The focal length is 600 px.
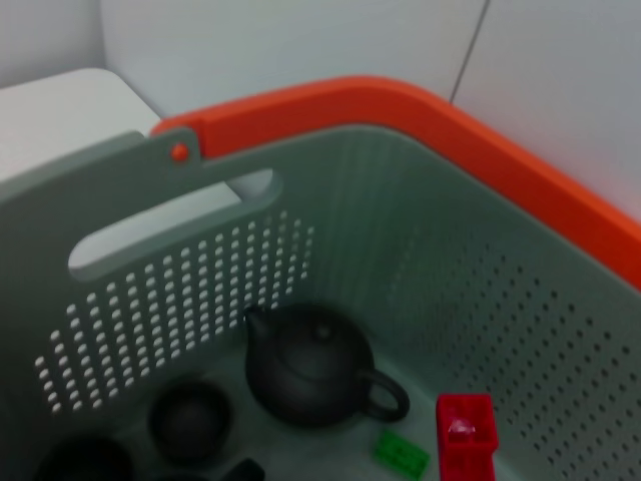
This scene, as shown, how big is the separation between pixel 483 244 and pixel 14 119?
17.05 inches

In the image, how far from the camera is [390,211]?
1.174ft

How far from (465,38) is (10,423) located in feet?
0.950

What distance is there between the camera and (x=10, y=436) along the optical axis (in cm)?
29.3

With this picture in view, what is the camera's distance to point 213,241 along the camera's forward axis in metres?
0.320

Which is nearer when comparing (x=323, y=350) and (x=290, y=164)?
(x=290, y=164)

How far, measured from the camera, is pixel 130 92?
0.600 m

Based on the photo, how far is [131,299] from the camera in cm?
30.6

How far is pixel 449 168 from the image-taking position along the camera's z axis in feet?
1.044

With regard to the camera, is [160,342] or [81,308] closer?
[81,308]

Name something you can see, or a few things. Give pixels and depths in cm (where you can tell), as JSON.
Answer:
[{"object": "black teapot", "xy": [311, 366], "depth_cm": 35.9}, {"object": "orange band", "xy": [401, 105]}, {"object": "red block", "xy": [466, 434]}, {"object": "dark teacup", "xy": [191, 422], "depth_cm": 36.6}]

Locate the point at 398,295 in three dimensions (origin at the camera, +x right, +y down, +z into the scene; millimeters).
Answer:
(46, 34, 393)

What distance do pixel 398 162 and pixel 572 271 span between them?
107 millimetres

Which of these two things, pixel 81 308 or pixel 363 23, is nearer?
pixel 81 308

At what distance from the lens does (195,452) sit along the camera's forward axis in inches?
13.83

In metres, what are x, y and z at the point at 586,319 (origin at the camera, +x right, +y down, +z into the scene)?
(0.126, 0.037, 0.298)

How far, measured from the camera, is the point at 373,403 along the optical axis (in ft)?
1.279

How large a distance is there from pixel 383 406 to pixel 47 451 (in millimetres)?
199
